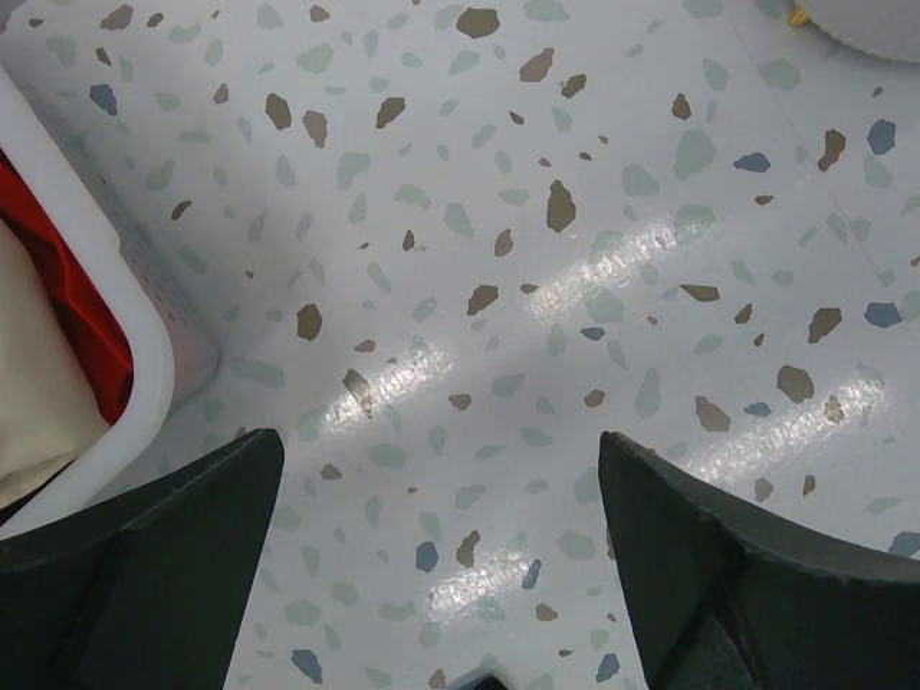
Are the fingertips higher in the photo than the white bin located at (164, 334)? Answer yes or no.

No.

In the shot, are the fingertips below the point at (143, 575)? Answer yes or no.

No.

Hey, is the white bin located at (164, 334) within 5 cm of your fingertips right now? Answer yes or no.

No.

